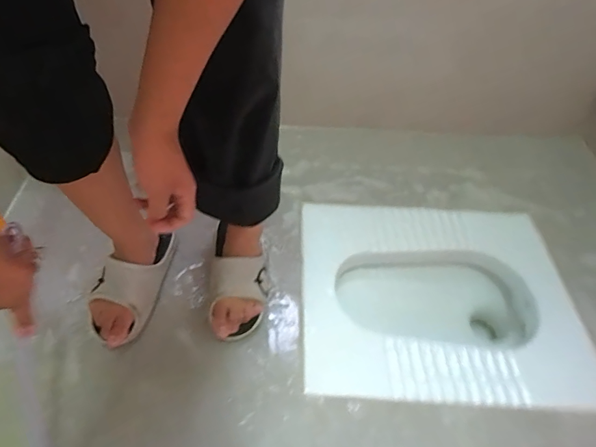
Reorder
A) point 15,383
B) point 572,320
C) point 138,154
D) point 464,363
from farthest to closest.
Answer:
point 572,320 > point 464,363 > point 15,383 > point 138,154

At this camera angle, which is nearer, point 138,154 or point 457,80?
point 138,154

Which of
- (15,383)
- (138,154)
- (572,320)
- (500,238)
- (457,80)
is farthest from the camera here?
(457,80)

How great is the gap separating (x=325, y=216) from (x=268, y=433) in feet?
1.665

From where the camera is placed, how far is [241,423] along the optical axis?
2.237ft

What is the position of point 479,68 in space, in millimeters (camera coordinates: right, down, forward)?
(469, -404, 1080)

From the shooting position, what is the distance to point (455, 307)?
1066 mm

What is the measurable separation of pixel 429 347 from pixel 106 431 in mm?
633

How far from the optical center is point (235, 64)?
44.4cm

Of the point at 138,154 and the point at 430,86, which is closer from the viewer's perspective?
the point at 138,154

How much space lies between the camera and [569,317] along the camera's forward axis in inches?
35.44

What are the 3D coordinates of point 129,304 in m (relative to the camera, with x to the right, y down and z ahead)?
(-0.312, 0.149, 0.702)

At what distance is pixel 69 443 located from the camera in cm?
63.4

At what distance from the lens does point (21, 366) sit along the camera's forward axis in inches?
26.35

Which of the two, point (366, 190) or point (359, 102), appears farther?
point (359, 102)

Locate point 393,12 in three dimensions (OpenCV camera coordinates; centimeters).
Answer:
(26.3, -59.1, 113.4)

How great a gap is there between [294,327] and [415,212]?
0.450 m

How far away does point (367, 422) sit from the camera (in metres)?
0.701

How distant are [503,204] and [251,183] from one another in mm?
760

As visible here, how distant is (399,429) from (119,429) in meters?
0.493

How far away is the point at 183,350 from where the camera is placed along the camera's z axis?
762mm

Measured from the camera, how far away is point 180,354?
0.759 metres

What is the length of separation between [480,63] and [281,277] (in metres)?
0.765
